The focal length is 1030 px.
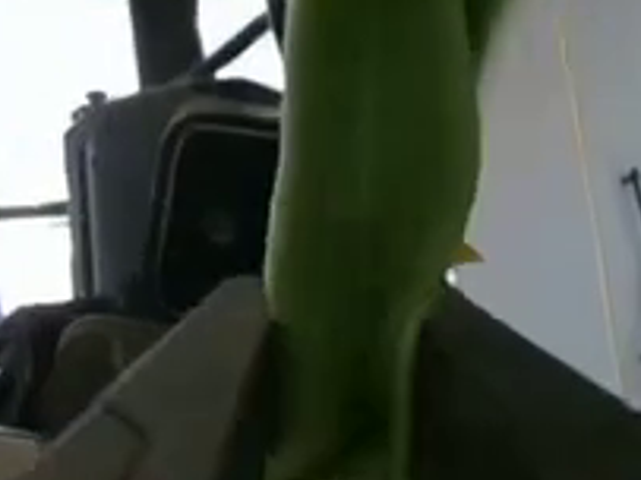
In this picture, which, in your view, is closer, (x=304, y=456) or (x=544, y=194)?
(x=304, y=456)

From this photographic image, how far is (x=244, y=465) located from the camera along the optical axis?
0.240 ft

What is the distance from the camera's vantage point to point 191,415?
0.072 m

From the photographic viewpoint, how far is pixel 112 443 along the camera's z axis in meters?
0.067

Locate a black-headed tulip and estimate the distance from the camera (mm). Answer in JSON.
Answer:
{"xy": [371, 162], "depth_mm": 97}

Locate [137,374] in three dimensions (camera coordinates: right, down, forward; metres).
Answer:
(-0.014, 0.010, 0.078)

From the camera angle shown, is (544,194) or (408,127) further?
(544,194)

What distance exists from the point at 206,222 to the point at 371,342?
0.197m

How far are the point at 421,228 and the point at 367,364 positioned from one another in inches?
0.57

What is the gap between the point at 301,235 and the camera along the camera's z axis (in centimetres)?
9.9

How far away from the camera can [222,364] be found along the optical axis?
80mm

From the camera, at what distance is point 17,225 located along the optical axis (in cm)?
314.4

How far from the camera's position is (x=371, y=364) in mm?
102

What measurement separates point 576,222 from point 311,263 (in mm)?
3393

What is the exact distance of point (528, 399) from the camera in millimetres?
77

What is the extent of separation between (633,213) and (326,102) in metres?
3.484

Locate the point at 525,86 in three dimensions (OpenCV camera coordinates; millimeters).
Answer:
(667, -506, 3376)
